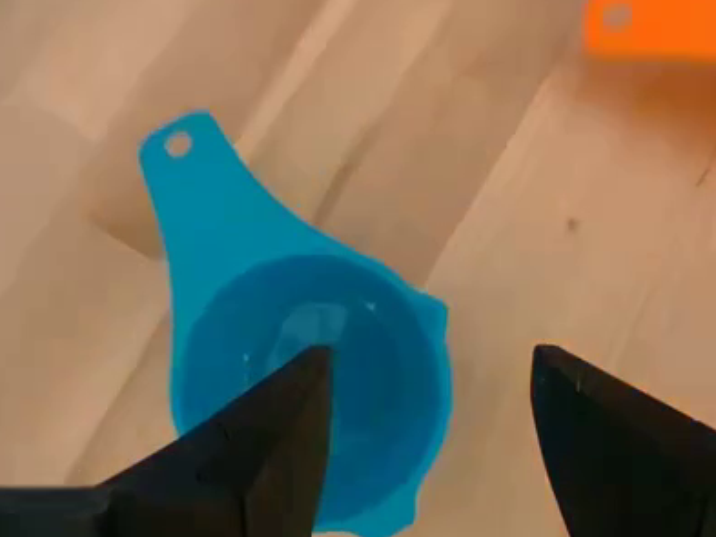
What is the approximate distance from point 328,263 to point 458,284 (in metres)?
0.066

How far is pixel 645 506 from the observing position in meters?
0.068

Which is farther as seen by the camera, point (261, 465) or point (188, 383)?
point (188, 383)

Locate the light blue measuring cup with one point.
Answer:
[379,368]

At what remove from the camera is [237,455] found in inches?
2.59

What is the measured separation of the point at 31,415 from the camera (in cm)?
22.3

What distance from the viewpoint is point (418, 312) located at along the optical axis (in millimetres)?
171

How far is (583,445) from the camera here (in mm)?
83

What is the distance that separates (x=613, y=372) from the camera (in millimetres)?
219

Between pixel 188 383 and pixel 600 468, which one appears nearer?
pixel 600 468

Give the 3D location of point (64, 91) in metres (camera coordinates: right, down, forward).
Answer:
(-0.114, -0.069, 0.232)

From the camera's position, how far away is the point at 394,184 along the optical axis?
228 mm

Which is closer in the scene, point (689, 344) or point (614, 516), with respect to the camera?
point (614, 516)

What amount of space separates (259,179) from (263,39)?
5.6cm

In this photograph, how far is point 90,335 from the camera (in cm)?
22.5

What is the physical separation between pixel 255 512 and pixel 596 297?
190 mm

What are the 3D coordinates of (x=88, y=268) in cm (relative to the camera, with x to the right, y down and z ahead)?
(-10.2, 0.0, 22.7)

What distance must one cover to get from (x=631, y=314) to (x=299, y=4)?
0.580 feet
